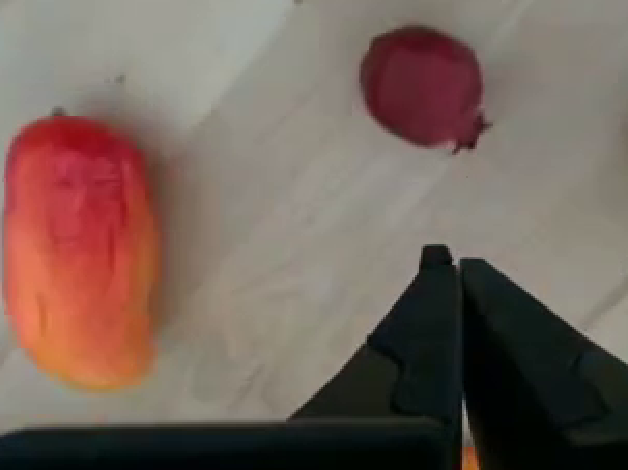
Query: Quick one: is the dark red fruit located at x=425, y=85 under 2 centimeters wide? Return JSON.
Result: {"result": false}
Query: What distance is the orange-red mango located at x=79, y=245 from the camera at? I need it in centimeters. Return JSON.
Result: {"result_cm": 25.9}
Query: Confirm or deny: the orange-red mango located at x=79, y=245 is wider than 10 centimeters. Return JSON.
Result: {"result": false}
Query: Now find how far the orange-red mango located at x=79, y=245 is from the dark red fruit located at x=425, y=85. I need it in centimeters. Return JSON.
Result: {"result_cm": 14.7}
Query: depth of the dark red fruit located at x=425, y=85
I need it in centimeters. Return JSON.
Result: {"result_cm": 24.4}
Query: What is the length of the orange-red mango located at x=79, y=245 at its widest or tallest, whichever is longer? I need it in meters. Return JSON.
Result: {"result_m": 0.117}
